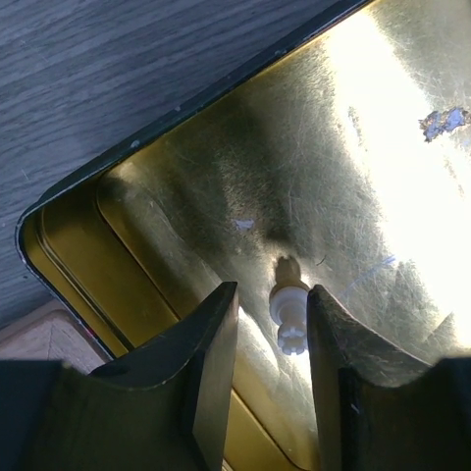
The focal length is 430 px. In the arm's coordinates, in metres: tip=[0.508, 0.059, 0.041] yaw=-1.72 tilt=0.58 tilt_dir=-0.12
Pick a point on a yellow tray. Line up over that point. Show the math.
Yellow tray: pixel (299, 167)
Spot straight below the gripper: (271, 270)
Offset right in the picture ≈ 0.010 m
Offset up in the picture ≈ 0.041 m
Picture right, in the arm's axes = (cos(yaw), sin(yaw)) = (cos(-1.72), sin(-1.72)) = (-0.149, -0.989)
Picture up, in the arm's axes = (-sin(yaw), cos(yaw)) = (0.989, -0.149)
Move = offset right * picture right + offset up * picture up = 0.010 * (-0.149, -0.989) + 0.041 * (0.989, -0.149) = (0.039, -0.016) m
Target = tip + move = (0.508, 0.059) + (0.039, -0.016) = (0.547, 0.043) m
Distance to move = sqrt(0.039^2 + (-0.016)^2) = 0.042 m
Lined up before the move (within 0.02 m)? 0.042 >= 0.02, so no
